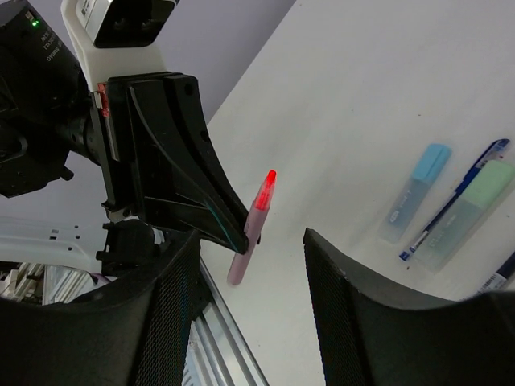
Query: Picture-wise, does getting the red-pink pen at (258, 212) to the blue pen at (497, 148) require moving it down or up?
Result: up
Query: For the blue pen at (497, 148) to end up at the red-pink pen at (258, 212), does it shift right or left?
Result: left
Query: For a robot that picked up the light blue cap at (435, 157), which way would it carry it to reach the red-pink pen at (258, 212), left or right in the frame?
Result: left
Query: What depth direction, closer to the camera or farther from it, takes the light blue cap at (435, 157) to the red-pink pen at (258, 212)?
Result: closer
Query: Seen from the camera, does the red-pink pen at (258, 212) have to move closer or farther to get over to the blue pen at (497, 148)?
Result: farther
